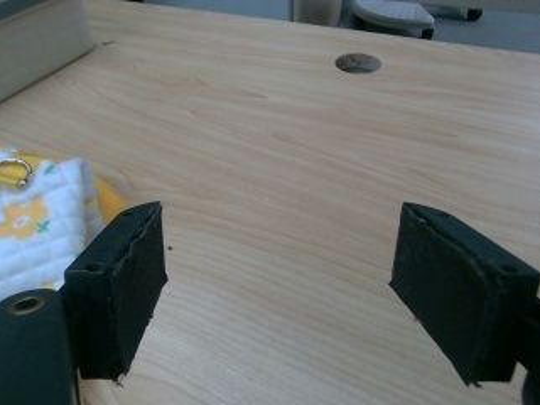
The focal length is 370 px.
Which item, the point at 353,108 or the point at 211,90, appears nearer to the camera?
the point at 353,108

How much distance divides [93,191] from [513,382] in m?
0.25

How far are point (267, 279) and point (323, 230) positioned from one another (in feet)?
0.17

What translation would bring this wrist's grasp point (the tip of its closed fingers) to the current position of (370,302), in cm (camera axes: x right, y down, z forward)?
(5.5, 4.9, 9.9)

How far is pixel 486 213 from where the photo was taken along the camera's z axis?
25.5 centimetres

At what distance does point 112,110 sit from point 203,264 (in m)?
0.22

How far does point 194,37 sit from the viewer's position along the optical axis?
1.555 feet

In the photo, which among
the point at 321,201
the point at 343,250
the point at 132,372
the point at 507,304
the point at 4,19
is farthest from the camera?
the point at 4,19

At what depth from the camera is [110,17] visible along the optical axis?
0.54 meters

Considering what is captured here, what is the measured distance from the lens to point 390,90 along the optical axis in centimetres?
36.6

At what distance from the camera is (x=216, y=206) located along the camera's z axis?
26.5 centimetres

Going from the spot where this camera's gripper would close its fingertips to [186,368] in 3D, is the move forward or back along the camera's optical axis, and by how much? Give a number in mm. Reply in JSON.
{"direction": "forward", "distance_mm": 75}

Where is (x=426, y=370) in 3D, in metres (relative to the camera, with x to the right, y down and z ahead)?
(0.077, 0.084, 0.186)

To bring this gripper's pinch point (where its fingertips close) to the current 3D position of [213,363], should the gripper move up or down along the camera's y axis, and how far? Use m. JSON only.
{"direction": "down", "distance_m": 0.076}

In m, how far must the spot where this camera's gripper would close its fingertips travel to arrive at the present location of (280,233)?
0.14

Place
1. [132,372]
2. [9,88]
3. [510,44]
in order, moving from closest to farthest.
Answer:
[132,372], [9,88], [510,44]

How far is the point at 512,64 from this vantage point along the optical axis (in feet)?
1.28

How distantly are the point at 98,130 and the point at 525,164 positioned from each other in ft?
1.18

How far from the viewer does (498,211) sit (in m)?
0.26

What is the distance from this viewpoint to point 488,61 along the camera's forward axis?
0.40m

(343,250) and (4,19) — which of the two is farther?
(4,19)

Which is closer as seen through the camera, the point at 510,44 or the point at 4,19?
the point at 4,19

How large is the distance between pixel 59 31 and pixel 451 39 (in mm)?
1639

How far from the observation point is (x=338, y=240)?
242 mm

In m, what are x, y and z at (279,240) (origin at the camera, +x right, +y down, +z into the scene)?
(0.006, 0.025, 0.243)

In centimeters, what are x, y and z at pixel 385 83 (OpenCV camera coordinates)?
(11.5, -11.9, 37.5)

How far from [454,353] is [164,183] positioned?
0.798ft
